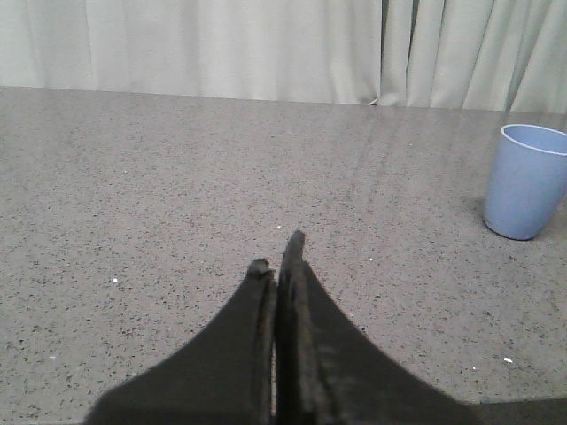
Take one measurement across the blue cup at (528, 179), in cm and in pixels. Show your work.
True size ≈ 12.1 cm
Endpoints: (515, 239), (540, 127)
Size in the image = sqrt((540 - 515)^2 + (239 - 127)^2) = 115 px
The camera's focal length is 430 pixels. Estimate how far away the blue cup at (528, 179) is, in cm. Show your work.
Distance from the camera = focal length * true size / size in the image = 430 * 12.1 / 115 = 45.2 cm
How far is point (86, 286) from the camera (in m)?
0.35
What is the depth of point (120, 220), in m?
0.43
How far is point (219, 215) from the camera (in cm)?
45.9
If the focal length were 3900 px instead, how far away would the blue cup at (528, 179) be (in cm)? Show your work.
Distance from the camera = focal length * true size / size in the image = 3900 * 12.1 / 115 = 410.3 cm
